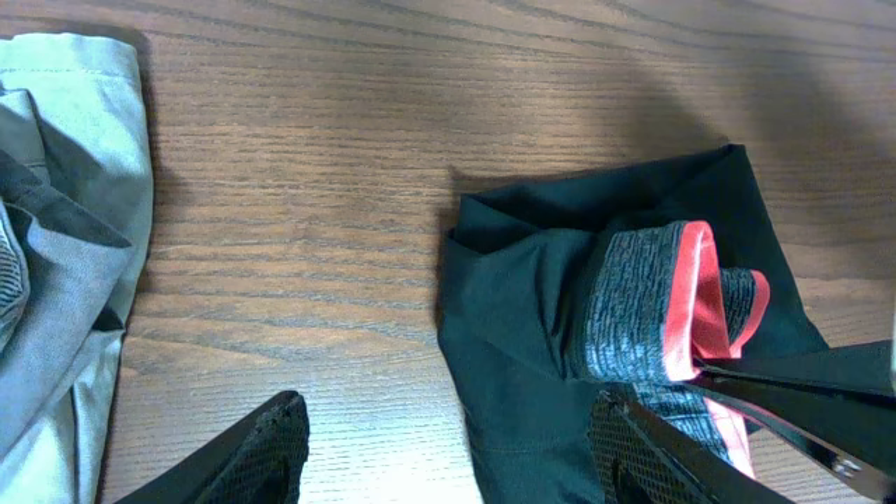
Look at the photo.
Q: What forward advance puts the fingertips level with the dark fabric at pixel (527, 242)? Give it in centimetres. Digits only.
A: 15.1
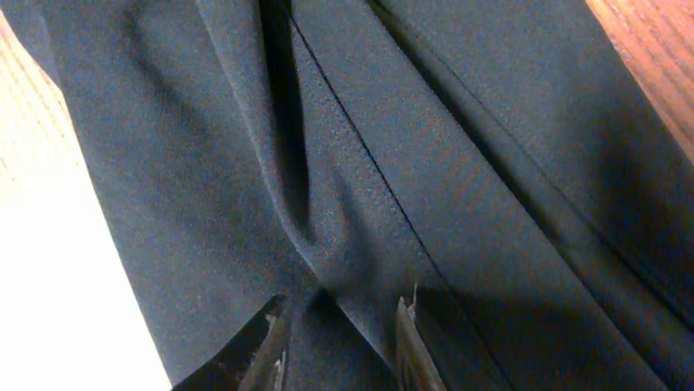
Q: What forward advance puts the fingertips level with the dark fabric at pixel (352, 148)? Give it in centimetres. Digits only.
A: 3.1
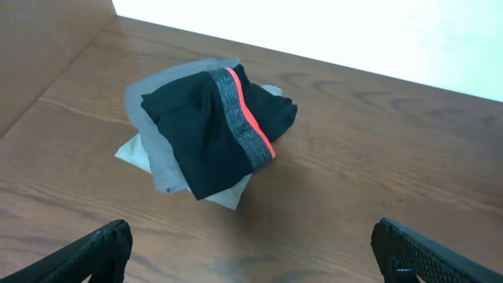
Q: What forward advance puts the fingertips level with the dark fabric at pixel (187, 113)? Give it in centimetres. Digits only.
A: 30.6
